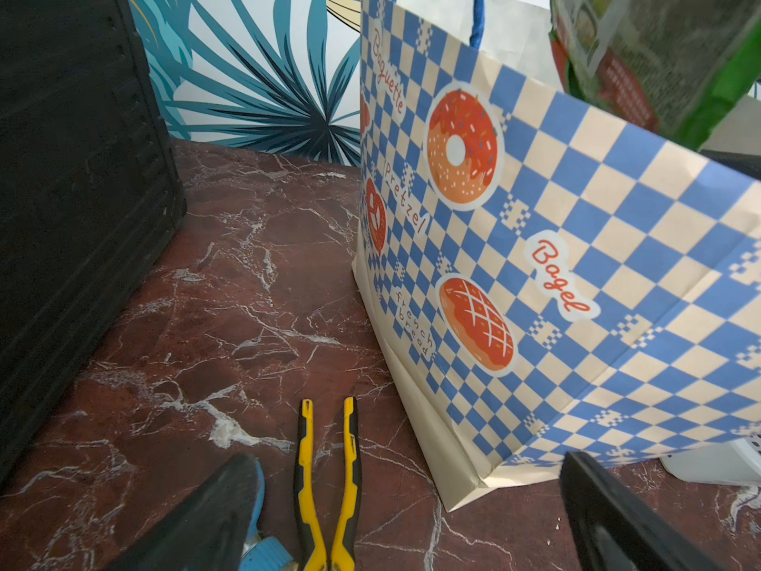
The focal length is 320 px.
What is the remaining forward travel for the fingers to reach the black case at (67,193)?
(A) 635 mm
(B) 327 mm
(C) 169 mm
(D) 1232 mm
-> C
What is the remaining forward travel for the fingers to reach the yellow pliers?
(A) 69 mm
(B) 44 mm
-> A
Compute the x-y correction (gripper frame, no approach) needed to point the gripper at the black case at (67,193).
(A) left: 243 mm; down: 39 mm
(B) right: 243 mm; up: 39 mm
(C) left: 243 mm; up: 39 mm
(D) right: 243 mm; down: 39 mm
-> C
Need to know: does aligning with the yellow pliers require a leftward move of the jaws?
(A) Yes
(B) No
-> A
